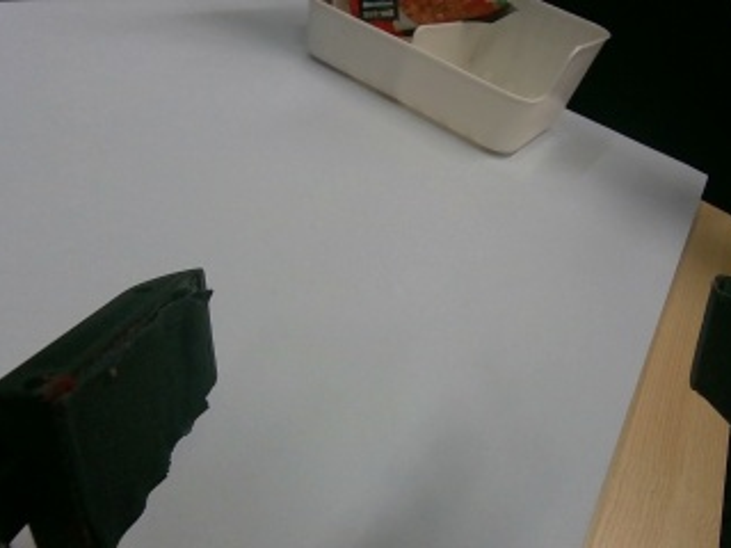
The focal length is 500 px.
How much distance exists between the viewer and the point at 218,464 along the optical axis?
0.166 m

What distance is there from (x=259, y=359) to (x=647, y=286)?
24.3cm

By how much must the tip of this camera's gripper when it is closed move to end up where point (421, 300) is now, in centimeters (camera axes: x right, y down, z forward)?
(0.9, 0.5, 13.3)

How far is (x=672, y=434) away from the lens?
23.8cm

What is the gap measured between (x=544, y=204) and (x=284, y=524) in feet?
0.908

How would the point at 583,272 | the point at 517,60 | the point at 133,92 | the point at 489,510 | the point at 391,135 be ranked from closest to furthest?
the point at 489,510 → the point at 583,272 → the point at 133,92 → the point at 391,135 → the point at 517,60

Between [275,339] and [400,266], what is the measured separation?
0.273 ft

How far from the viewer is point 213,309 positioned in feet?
0.703

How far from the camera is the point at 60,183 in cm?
25.2

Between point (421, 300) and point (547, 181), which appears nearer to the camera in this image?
point (421, 300)

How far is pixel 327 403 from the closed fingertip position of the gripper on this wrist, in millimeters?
95

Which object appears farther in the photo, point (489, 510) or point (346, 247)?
point (346, 247)

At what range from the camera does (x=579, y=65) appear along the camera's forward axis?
372 mm

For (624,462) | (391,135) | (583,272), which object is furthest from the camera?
(391,135)

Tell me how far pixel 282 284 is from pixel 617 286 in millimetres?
202

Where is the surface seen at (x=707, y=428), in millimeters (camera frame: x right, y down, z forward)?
(180, 81, 246)

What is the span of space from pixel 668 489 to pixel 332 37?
39.6 centimetres

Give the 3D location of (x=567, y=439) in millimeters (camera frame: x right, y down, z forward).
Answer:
(85, 69, 201)

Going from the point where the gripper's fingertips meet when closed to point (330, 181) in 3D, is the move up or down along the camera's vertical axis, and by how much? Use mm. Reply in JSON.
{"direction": "up", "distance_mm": 64}

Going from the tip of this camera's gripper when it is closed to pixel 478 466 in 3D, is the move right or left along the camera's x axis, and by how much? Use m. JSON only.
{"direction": "right", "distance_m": 0.024}

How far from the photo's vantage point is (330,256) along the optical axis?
0.255 m

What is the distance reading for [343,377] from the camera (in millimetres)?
201

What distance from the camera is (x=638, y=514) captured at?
0.202m

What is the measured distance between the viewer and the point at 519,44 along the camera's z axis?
44.6 centimetres

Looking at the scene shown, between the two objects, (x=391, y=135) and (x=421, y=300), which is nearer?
(x=421, y=300)

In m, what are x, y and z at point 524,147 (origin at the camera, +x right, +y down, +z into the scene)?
(0.136, -0.108, 0.414)
